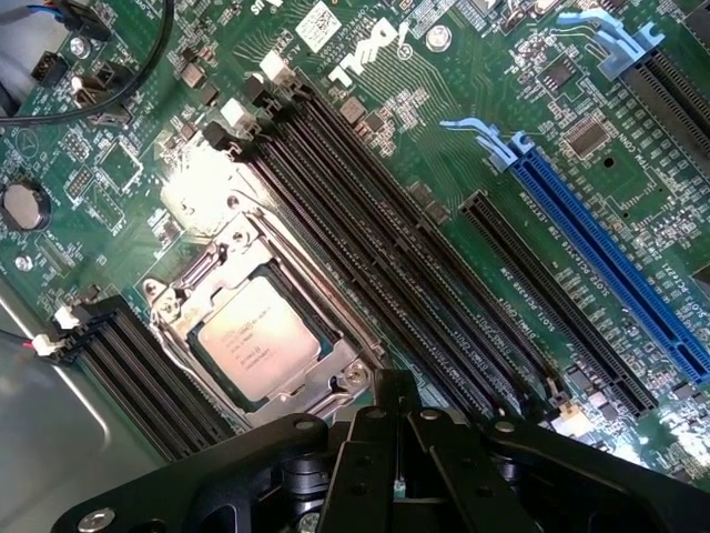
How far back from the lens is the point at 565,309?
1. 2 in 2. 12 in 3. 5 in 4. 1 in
3. 5 in
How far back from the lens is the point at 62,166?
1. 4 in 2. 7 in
2. 7 in
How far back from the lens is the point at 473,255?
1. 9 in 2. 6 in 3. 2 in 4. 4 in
2. 6 in
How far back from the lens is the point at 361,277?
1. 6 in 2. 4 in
1. 6 in
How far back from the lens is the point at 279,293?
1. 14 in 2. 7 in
2. 7 in
